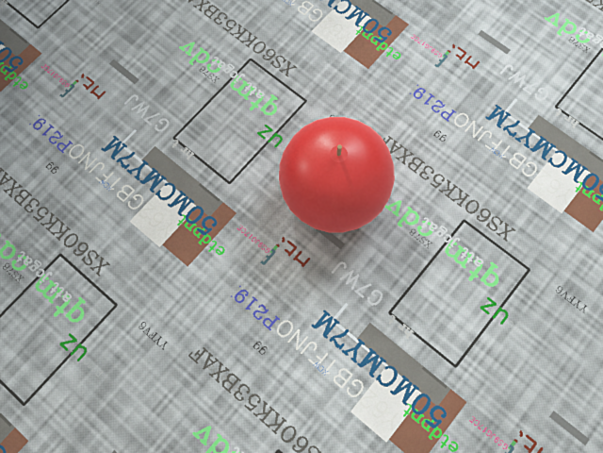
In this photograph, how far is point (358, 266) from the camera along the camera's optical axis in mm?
428

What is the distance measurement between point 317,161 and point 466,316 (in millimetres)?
140

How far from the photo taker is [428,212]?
0.44 meters

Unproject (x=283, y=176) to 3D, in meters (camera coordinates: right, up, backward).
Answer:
(-0.011, 0.030, -0.396)

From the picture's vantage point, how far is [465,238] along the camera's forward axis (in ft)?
1.42

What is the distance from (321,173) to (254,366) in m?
0.13

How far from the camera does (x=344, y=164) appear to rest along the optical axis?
0.38 metres

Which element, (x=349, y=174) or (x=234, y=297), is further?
(x=234, y=297)

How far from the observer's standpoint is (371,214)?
395 millimetres

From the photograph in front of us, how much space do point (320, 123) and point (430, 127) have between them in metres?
0.10

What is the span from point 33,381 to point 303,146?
0.727 ft

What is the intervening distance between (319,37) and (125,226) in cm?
19.4

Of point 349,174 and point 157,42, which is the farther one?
point 157,42

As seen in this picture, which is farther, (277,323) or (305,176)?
(277,323)

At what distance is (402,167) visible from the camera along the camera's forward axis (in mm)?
448

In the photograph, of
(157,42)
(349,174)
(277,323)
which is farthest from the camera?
(157,42)

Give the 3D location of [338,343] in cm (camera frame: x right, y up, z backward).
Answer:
(2.3, -7.4, -41.3)

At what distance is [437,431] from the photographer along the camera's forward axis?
1.304 feet

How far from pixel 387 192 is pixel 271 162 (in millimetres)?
93

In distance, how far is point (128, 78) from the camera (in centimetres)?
46.9

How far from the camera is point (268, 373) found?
408 millimetres

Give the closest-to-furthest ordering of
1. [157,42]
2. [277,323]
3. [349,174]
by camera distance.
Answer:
[349,174], [277,323], [157,42]

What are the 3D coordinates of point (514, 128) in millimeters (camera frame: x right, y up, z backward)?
(148, 68, -455)
